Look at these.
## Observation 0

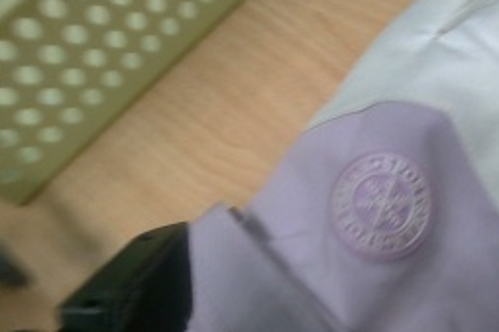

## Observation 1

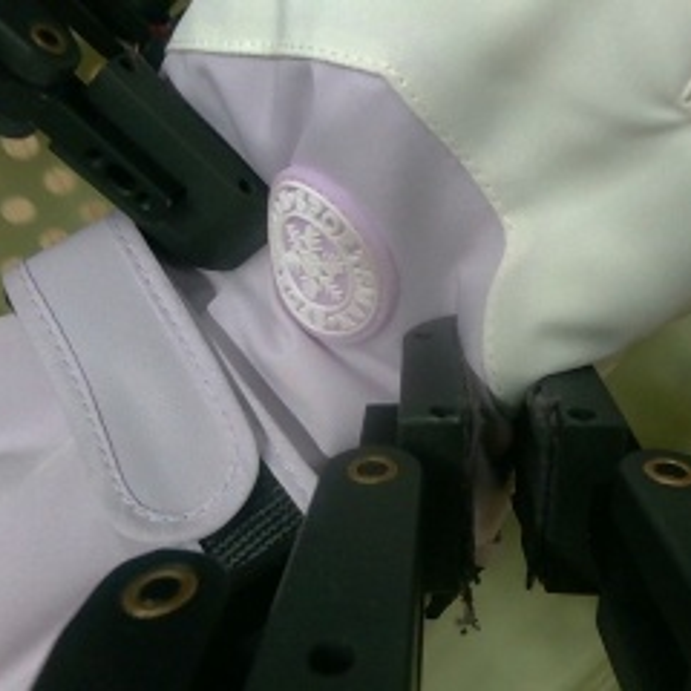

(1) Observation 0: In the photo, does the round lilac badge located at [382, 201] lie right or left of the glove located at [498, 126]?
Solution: left
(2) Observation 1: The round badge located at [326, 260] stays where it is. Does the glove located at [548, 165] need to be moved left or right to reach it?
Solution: left
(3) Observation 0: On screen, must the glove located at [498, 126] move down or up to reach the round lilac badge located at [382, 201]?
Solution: down
